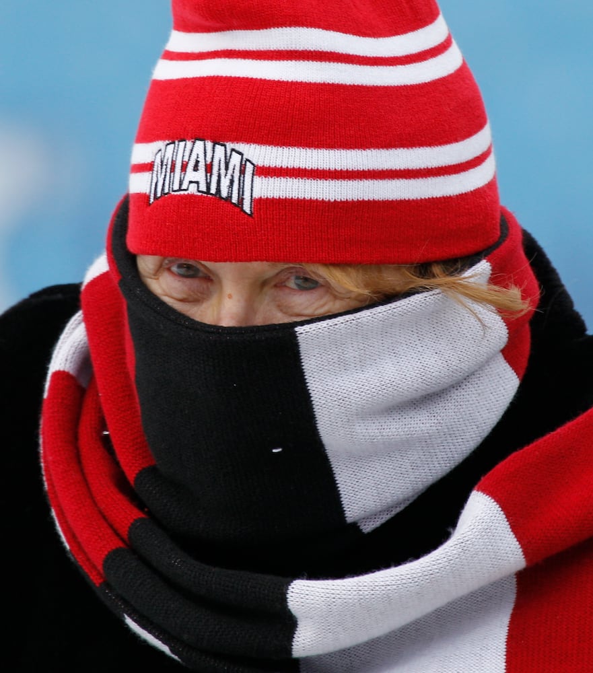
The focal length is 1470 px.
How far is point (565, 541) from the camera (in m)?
0.773
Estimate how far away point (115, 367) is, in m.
0.900
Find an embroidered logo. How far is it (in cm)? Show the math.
Pixel: (204, 172)
Edges: (153, 164), (252, 180)
Size in the image = √((252 − 153)² + (180 − 164)²) = 100 px
Physical size ≈ 5.4 cm
Depth = focal length × physical size / size in the image = 1470 × 5.4 / 100 = 79.4 cm
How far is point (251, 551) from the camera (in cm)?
82.6
